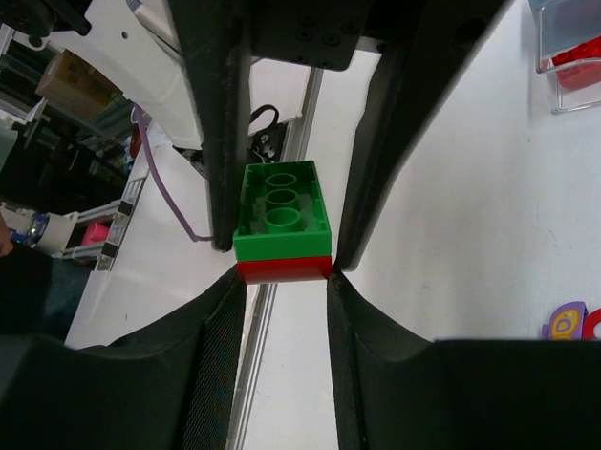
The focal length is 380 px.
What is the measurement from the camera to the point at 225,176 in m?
0.112

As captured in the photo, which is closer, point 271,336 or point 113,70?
point 113,70

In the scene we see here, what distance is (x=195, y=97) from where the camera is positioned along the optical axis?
0.100 m

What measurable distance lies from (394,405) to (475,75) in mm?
465

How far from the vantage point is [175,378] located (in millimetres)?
63

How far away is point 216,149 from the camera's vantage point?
108mm

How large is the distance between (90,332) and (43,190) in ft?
5.199

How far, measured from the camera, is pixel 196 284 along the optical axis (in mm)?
611

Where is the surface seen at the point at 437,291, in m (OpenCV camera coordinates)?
(0.132, 0.065, 0.358)

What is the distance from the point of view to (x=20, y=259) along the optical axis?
0.921 m

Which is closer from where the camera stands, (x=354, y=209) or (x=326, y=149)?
(x=354, y=209)

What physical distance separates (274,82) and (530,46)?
1.405ft

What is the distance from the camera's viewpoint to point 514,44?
413mm

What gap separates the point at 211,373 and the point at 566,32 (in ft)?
1.435

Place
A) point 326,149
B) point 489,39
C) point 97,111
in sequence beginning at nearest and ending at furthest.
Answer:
point 489,39, point 326,149, point 97,111

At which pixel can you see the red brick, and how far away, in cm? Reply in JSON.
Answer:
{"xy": [284, 268], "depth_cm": 12.7}

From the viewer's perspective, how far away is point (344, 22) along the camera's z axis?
0.125 metres

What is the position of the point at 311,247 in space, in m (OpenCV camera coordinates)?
(0.003, 0.008, 0.123)
